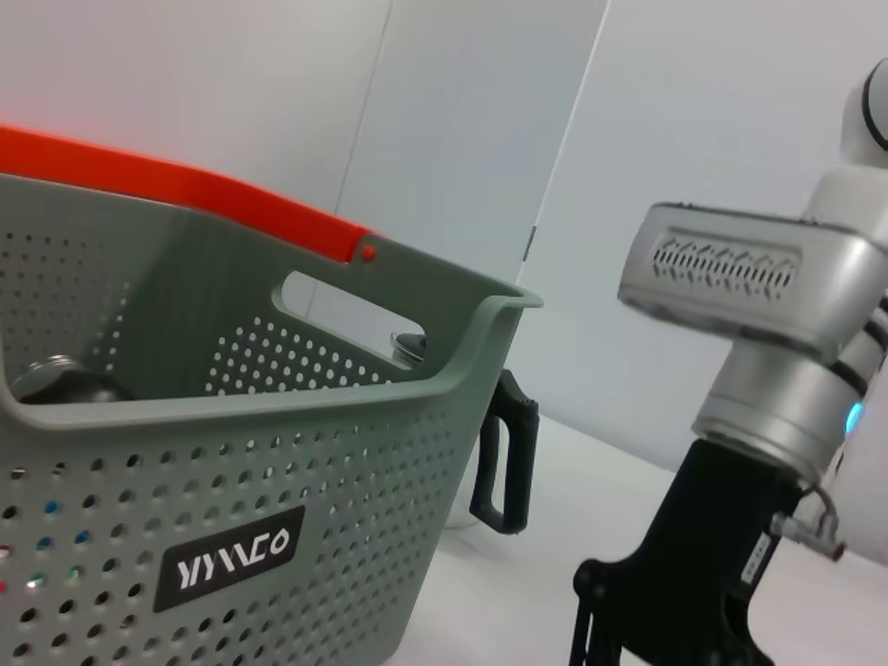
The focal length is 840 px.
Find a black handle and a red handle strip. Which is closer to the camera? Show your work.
Black handle: at (509, 405), depth ≈ 55.5 cm
Red handle strip: at (29, 153), depth ≈ 42.8 cm
Compare the depths: 42.8 < 55.5
Closer: red handle strip
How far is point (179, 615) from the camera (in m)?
0.258
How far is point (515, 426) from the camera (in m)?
0.556
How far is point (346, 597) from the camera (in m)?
0.339
